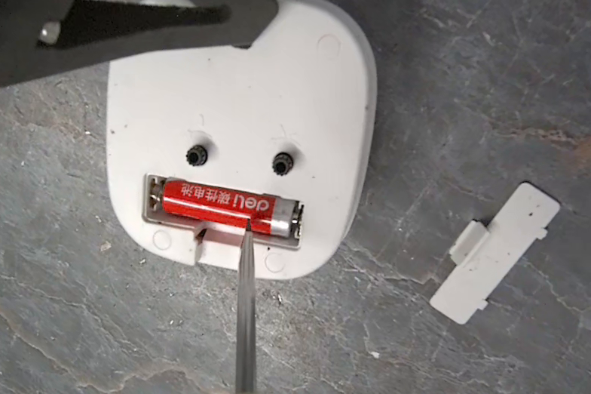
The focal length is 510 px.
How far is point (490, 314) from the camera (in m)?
0.211
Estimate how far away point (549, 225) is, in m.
0.196
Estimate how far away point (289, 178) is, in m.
0.176
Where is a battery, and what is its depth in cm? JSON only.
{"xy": [192, 201], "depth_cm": 18.4}
